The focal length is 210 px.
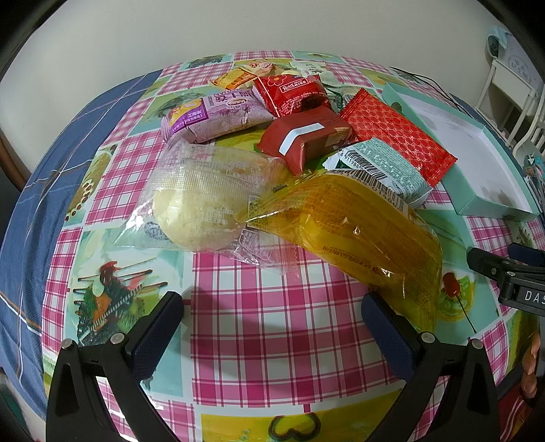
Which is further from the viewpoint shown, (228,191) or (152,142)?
(152,142)

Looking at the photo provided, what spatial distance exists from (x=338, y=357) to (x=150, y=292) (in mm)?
118

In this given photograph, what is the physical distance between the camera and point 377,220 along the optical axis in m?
0.08

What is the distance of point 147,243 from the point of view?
11.8 cm

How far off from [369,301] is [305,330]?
1.46 inches

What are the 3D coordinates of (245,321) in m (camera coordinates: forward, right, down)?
(0.106, -0.014, 0.047)

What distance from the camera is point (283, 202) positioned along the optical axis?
91 mm

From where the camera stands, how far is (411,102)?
0.24 meters

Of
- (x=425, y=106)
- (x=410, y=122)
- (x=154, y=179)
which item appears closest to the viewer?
(x=154, y=179)

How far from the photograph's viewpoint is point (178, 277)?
0.12 meters

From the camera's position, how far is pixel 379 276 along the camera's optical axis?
0.273 feet

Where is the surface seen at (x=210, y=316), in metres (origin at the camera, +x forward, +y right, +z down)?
(0.108, -0.034, 0.047)

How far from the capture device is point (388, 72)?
32.8cm

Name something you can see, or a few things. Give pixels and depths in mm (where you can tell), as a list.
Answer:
- bright red patterned packet (395, 136): 151 mm
- yellow packet (361, 231): 79 mm
- pale bun (201, 207): 94 mm
- blue cloth (51, 163)
- teal packet (385, 170): 126 mm
- purple packet (215, 114): 154 mm

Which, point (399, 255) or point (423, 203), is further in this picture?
point (423, 203)

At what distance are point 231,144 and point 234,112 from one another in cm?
3.1

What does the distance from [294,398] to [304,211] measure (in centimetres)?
9.5

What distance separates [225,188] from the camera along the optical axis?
0.10 meters
